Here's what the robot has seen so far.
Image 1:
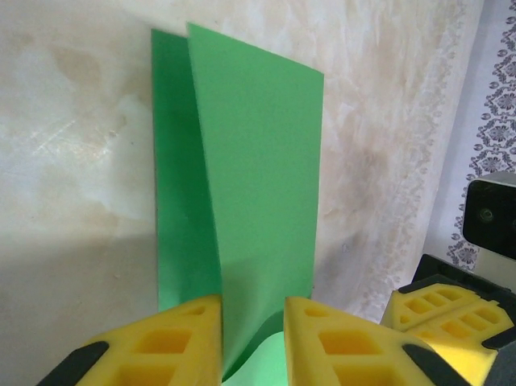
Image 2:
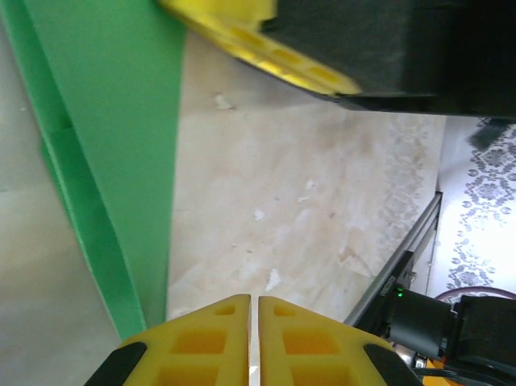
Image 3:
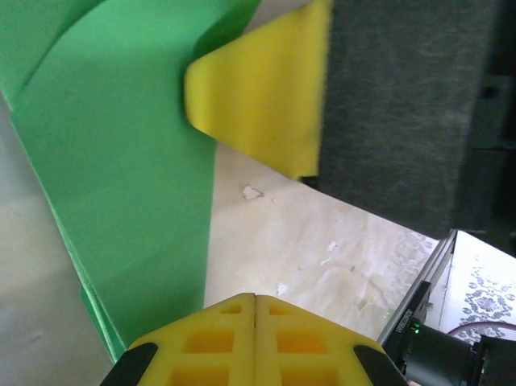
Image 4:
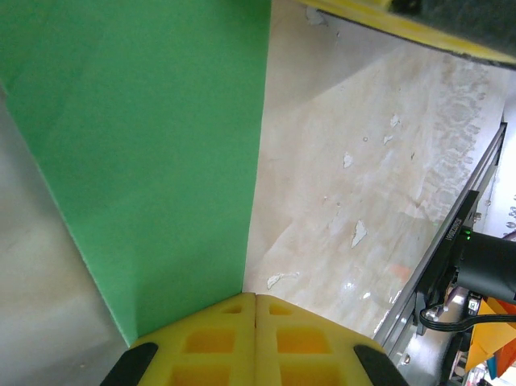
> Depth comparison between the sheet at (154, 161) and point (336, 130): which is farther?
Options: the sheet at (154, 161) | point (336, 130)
point (336, 130)
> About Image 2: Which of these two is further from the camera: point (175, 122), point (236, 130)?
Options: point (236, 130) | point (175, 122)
point (236, 130)
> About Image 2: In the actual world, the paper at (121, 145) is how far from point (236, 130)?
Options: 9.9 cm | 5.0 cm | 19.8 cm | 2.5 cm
5.0 cm
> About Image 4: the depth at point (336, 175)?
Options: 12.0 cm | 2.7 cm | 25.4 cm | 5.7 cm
12.0 cm
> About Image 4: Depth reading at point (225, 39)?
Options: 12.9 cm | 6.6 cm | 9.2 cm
6.6 cm
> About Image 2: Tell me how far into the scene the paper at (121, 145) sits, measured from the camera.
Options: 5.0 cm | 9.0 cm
9.0 cm
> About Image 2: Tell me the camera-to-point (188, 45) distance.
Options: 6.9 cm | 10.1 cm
10.1 cm
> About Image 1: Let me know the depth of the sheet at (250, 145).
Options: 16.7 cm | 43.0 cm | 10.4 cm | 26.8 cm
10.4 cm
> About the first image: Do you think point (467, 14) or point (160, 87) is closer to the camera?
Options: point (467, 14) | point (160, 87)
point (160, 87)
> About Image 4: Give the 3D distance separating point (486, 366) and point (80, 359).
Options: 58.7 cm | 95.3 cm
95.3 cm
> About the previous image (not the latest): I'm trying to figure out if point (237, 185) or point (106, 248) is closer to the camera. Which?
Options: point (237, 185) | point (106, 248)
point (106, 248)
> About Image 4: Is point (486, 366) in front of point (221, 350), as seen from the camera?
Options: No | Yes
No
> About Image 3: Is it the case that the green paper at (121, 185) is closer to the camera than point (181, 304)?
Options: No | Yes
Yes
